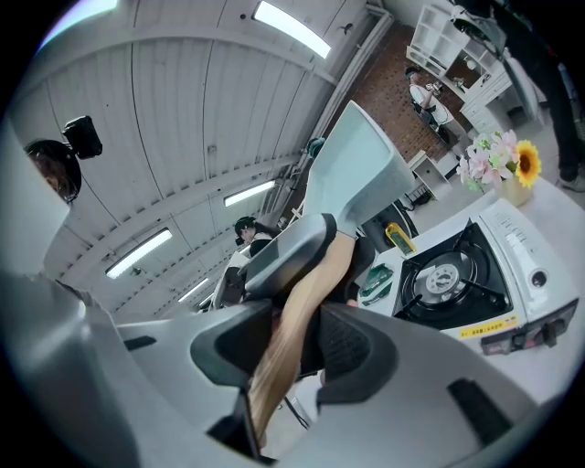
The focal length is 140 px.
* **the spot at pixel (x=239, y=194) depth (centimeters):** 239.3
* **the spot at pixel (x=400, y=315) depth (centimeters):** 20.6
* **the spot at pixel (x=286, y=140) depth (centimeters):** 273.3
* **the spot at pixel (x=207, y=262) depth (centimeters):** 418.6
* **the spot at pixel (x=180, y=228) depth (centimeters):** 224.5
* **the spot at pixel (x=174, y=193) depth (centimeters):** 165.0
